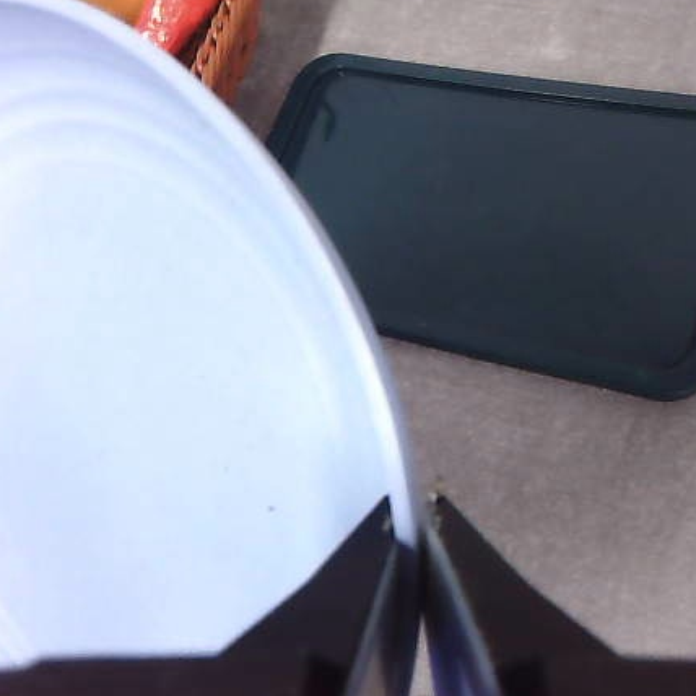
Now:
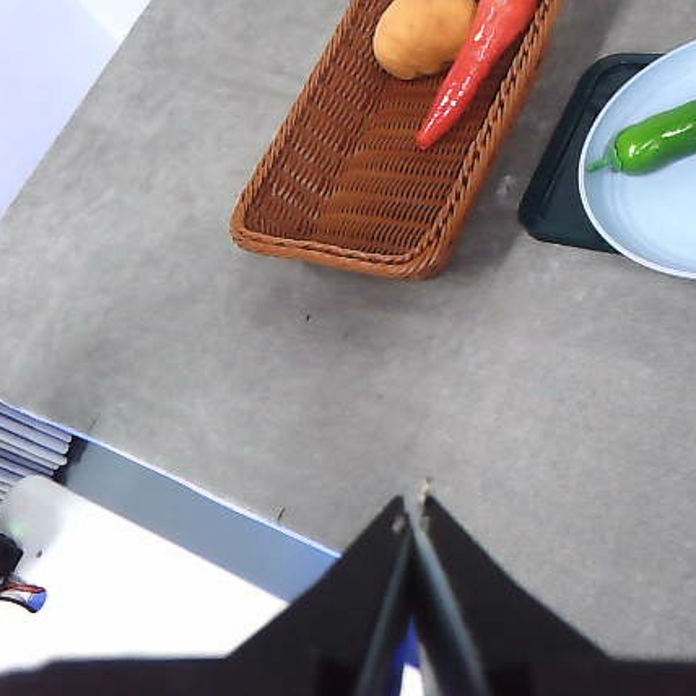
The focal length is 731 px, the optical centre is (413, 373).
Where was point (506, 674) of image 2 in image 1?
on the gripper
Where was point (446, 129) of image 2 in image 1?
hidden
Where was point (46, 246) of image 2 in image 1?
out of view
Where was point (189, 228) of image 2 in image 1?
out of view
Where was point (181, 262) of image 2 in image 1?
out of view
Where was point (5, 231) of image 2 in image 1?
out of view
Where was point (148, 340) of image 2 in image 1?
out of view
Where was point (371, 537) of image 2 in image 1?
on the gripper
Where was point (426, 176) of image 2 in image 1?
hidden
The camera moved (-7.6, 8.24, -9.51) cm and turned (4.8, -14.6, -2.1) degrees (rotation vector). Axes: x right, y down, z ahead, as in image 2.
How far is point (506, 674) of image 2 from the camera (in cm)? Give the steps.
Match in image 1: it moves with the camera, so can't triangulate
Depth by eye ≈ 6.8 cm
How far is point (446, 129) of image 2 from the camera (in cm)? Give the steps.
Match in image 1: hidden, so can't triangulate
Depth by eye ≈ 55.3 cm
